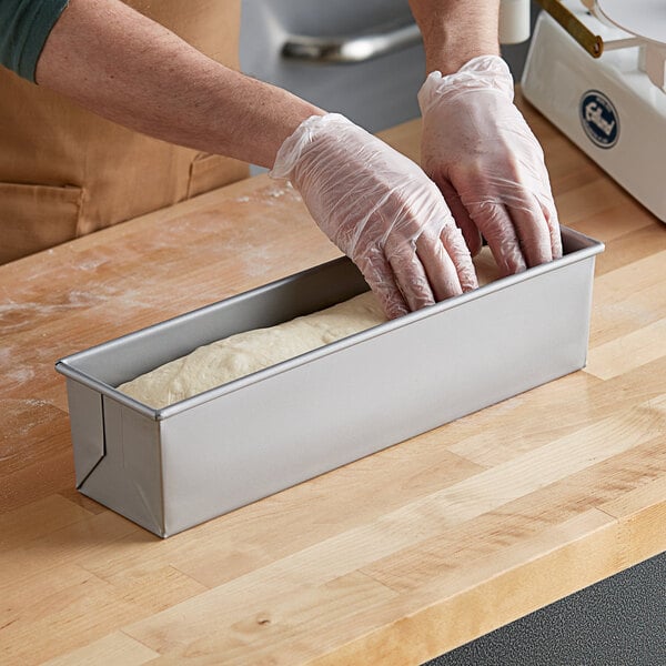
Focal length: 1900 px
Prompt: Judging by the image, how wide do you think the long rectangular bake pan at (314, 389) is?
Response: approx. 0.4 feet

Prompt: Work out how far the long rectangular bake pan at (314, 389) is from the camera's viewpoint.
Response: approx. 4.0 feet

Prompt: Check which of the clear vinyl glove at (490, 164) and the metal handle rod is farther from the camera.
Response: the metal handle rod

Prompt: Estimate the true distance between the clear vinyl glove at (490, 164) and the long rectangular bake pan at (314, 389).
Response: approx. 0.9 feet

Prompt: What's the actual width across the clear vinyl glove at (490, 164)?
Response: approx. 0.3 feet

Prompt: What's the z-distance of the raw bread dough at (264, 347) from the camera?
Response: approx. 4.2 feet

